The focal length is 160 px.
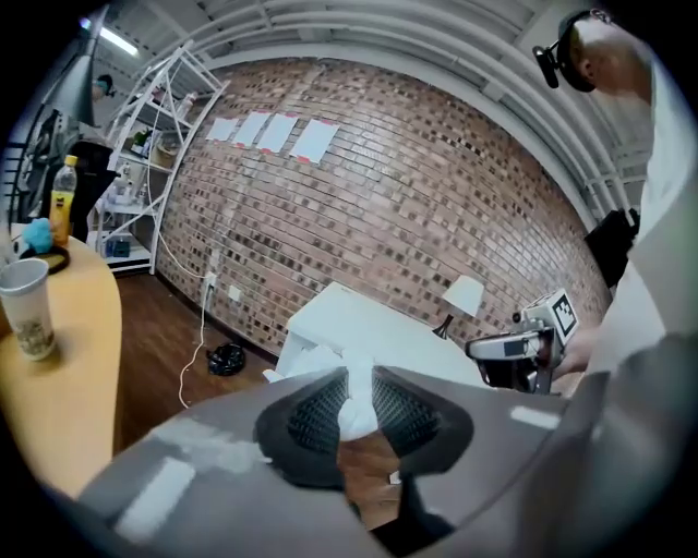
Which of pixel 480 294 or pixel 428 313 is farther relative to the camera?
pixel 428 313

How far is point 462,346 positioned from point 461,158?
1253 mm

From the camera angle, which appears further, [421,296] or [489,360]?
[421,296]

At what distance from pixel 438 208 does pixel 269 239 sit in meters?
1.035

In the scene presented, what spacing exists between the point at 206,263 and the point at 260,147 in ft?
2.992

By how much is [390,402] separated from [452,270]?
101.4 centimetres

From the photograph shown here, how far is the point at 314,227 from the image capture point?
910mm

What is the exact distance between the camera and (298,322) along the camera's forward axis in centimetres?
38.2

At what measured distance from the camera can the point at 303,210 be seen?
2.941 ft

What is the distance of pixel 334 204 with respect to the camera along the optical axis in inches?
34.77

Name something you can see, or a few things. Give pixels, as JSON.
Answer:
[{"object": "crumpled white tissue", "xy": [354, 409]}]

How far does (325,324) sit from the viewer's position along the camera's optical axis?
443 millimetres

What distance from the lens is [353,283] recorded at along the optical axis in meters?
0.955

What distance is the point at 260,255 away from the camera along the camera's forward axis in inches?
37.54

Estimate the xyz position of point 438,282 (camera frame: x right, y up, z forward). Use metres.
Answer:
(0.505, 0.015, 0.928)

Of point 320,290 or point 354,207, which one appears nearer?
point 354,207

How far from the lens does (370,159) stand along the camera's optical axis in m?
0.826

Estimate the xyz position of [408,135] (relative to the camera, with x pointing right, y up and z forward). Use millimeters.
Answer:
(330, 927, 783)
